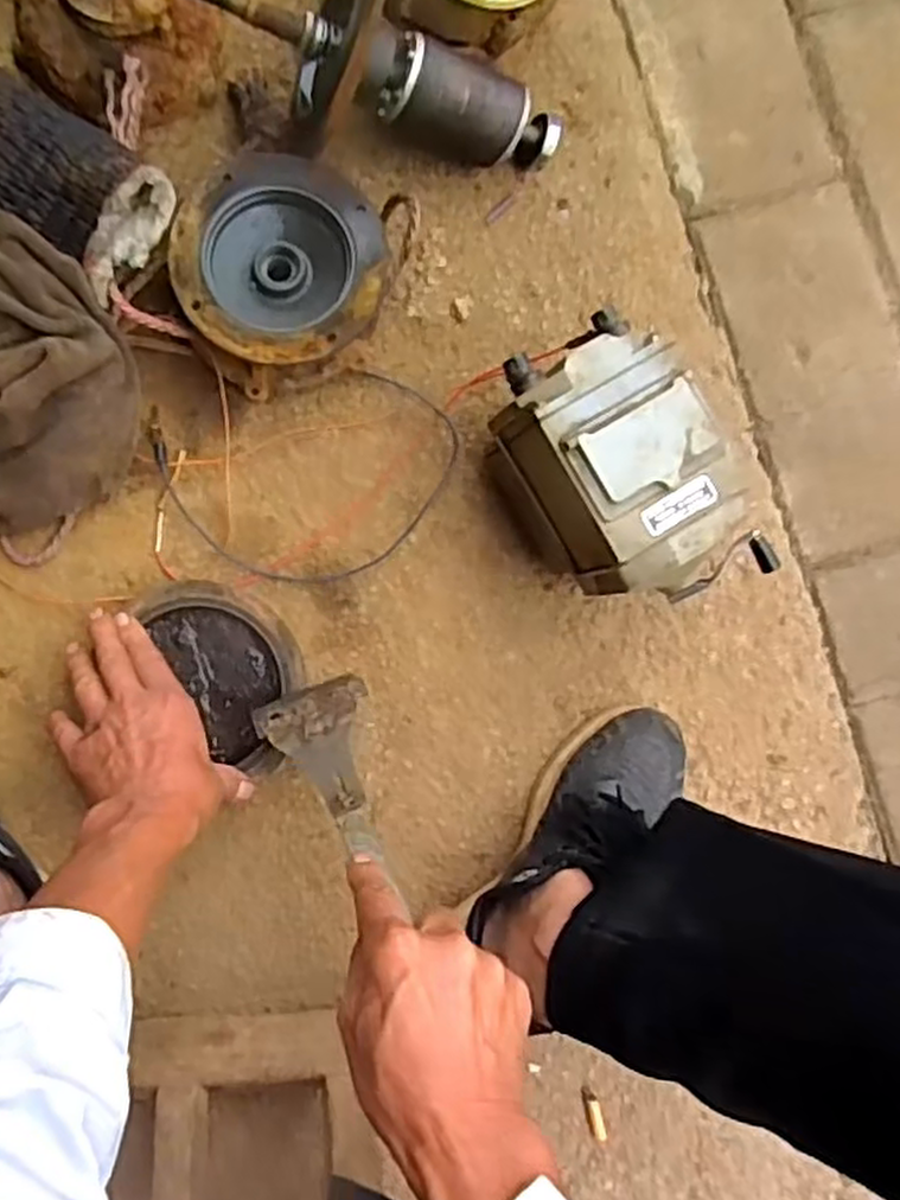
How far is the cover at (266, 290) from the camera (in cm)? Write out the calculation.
Endpoints: (263, 153), (263, 398)
Actual size ≈ 17.4 cm
Apparent size = 398 − 153 = 245 px
Focal length ≈ 870 px
Distance = focal length × actual size ÷ apparent size = 870 × 17.4 ÷ 245 = 61.8 cm
